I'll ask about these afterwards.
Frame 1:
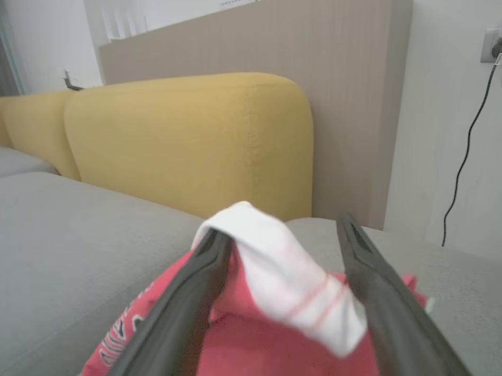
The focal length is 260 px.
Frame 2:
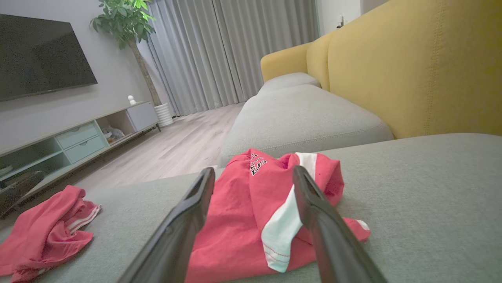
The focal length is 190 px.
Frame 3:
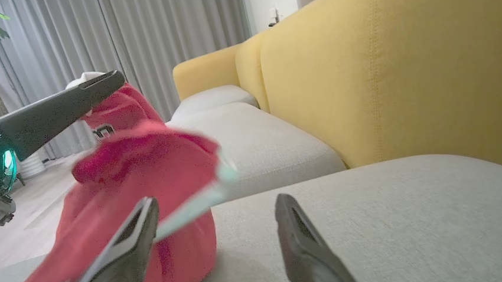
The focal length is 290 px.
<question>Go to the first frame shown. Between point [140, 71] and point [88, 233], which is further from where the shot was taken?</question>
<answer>Point [140, 71]</answer>
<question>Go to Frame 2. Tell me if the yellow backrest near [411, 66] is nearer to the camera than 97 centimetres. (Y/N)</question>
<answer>Y</answer>
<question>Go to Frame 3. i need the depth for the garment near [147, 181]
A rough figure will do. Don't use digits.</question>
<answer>Twenty centimetres</answer>
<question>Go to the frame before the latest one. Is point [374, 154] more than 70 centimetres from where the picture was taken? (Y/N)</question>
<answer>N</answer>
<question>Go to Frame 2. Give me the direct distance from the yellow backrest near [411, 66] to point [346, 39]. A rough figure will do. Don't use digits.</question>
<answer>Sixty-one centimetres</answer>
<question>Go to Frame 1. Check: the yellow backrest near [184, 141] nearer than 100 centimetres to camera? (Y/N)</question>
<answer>Y</answer>
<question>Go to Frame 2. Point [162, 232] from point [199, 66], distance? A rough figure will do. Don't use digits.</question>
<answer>Three hundred ninety-seven centimetres</answer>
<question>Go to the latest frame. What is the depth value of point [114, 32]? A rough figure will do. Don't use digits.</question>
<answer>Three hundred thirty-nine centimetres</answer>
